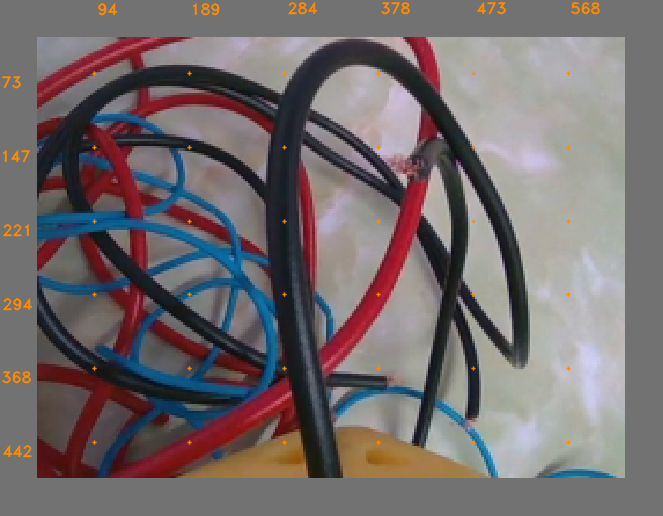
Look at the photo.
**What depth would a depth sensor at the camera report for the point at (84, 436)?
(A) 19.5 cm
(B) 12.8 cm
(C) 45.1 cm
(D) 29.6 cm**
B

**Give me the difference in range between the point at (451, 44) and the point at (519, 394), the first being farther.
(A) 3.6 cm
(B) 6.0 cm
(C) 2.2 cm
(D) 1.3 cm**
A

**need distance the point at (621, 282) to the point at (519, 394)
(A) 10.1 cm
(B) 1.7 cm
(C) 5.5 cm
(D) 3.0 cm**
C

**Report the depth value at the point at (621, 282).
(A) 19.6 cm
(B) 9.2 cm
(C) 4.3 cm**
A

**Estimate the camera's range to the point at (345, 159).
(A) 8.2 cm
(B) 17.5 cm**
B

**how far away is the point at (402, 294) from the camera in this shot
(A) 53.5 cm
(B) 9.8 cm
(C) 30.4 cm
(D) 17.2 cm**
D

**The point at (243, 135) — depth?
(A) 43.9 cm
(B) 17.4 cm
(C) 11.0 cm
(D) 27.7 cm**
B

